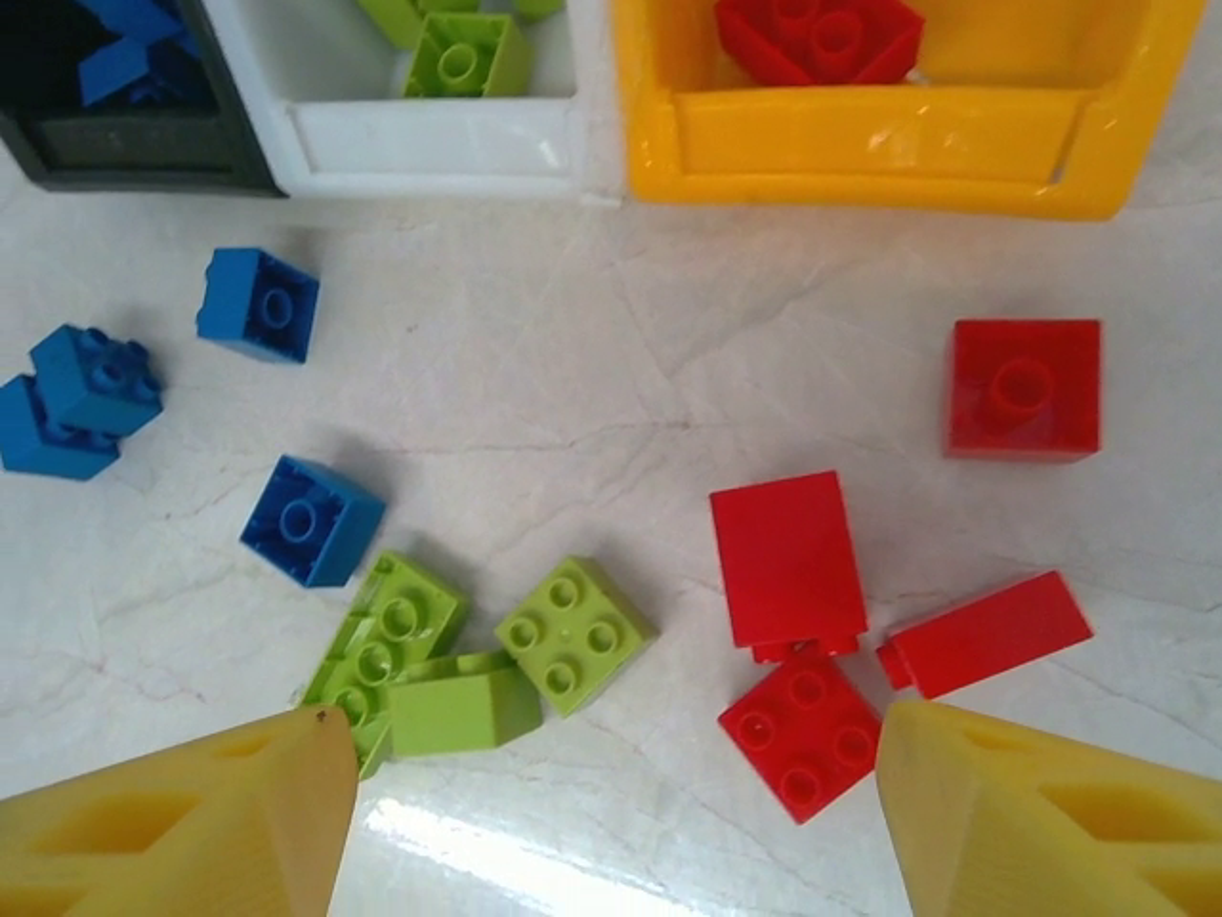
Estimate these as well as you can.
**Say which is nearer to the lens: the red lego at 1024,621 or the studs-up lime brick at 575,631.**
the red lego

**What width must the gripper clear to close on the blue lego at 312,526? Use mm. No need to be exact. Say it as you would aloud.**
thirty-seven millimetres

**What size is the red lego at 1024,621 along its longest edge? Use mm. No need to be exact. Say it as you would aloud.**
forty-two millimetres

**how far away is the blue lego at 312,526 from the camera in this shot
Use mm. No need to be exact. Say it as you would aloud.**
two hundred thirty-three millimetres

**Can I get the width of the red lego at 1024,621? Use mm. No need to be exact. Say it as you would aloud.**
sixteen millimetres

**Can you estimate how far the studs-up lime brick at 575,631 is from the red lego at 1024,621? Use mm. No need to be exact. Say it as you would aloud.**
one hundred nine millimetres

